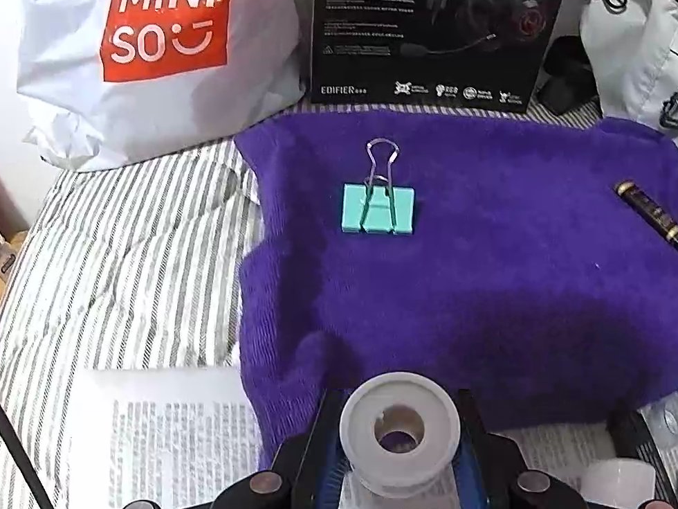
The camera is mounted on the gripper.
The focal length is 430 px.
> If the camera moved only as far as the mint binder clip is away, would it still fall short of the white tape roll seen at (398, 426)?
no
> Pushing the Miniso bag seen at (160, 39) from its left side in the image, would it travel toward the edge or the middle of the photo?
the middle
> The purple towel seen at (533, 291) gets reached by a sideways scan starting at the image centre if the scan goes which way, left or right?
right
> With a gradient filter shading the upper part of the frame, which of the mint binder clip or the white tape roll receives heavier shading?
the mint binder clip
